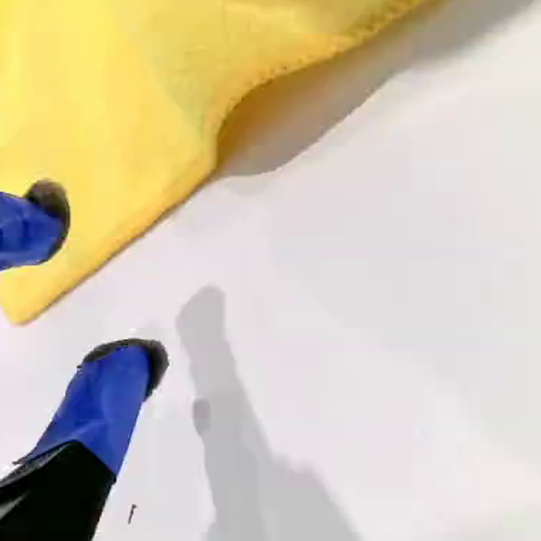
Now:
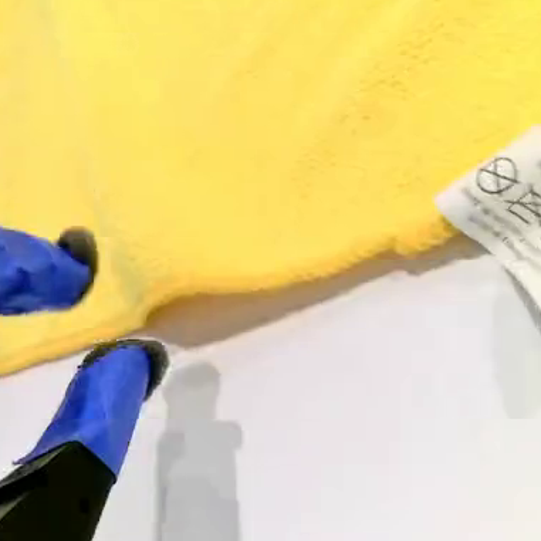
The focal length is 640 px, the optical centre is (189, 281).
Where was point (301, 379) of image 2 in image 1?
[455, 164]
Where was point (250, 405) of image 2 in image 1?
[393, 217]
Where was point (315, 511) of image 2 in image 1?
[506, 316]
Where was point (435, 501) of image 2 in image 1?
out of view
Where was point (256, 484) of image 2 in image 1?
[419, 306]
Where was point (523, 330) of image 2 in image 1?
out of view
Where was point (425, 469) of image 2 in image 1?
out of view
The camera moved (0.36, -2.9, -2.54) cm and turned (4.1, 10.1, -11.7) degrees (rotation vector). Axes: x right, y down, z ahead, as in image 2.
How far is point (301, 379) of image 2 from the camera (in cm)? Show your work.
Same point in image 1: (455, 164)
Lens distortion: small
Without the rotation = (455, 164) rotated by (-4.1, -10.1, 11.7) degrees = (342, 257)
Disparity in y = 257 - 379 = -122 px
Pixels from centre = 257 - 281 = -24 px
Depth = (focal length × move down - pixels from centre × move ahead) / disparity = (640 × (-2.9) - (-24) × (-2.54)) / (-122) = (-1856 - 60.96) / (-122) = -1916.96 / (-122) = 15.7 cm
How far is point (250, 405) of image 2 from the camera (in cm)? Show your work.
Same point in image 1: (393, 217)
Lens distortion: small
Without the rotation = (393, 217) rotated by (-4.1, -10.1, 11.7) degrees = (278, 294)
Disparity in y = 294 - 405 = -111 px
Pixels from centre = 294 - 281 = 13 px
Depth = (focal length × move down - pixels from centre × move ahead) / disparity = (640 × (-2.9) - 13 × (-2.54)) / (-111) = (-1856 - (-33.02)) / (-111) = -1822.98 / (-111) = 16.4 cm
